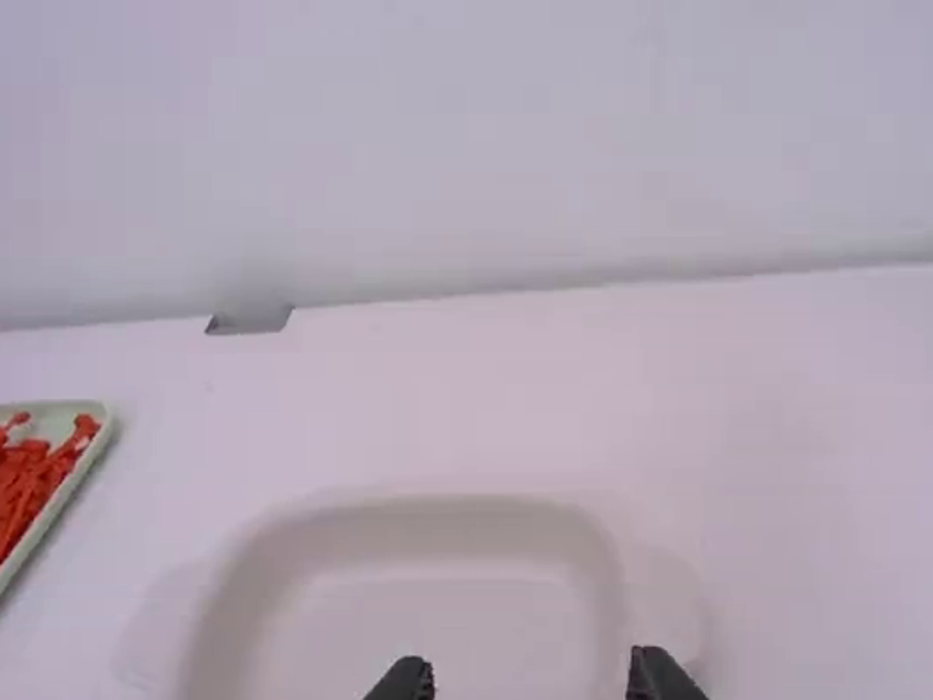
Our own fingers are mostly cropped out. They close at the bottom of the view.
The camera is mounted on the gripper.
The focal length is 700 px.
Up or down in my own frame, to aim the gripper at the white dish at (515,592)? down
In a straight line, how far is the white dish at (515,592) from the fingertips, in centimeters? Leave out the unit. 24.2
